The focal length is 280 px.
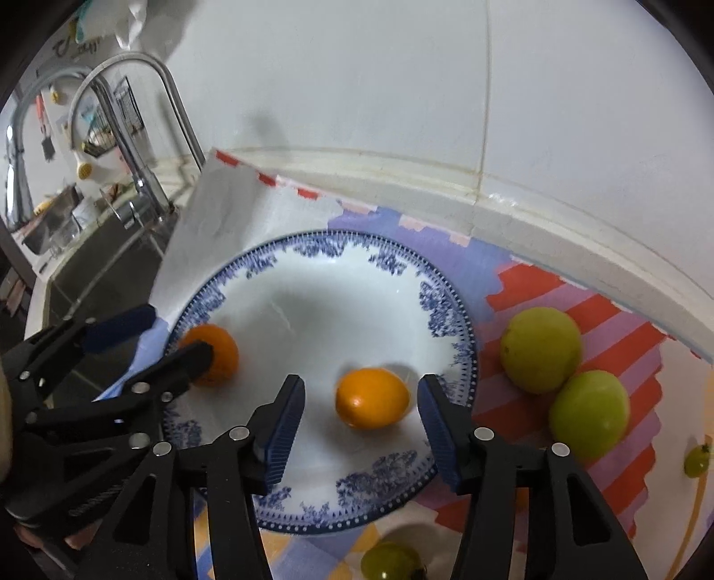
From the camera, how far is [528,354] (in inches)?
4.70

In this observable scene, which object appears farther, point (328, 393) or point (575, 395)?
point (328, 393)

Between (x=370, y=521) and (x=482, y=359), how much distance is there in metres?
0.113

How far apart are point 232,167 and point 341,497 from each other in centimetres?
27.2

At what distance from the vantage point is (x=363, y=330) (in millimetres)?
178

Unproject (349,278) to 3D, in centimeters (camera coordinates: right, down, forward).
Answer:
(-0.9, -2.1, 20.3)

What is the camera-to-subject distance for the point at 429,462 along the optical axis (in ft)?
0.381

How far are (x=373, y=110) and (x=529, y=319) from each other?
191mm

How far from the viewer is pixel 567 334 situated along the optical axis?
0.110 metres

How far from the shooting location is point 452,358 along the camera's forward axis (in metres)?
0.149

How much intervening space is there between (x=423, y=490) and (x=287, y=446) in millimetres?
82

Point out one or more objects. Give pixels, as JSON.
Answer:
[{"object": "small green fruit", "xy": [391, 562]}]

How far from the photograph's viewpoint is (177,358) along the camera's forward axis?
0.105 metres

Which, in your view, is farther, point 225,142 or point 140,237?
point 140,237

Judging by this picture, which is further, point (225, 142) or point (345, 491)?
point (225, 142)

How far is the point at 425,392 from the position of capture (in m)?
0.103

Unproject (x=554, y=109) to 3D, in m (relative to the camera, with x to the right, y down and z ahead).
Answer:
(0.122, -0.124, 0.106)

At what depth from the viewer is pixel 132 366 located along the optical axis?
0.206m
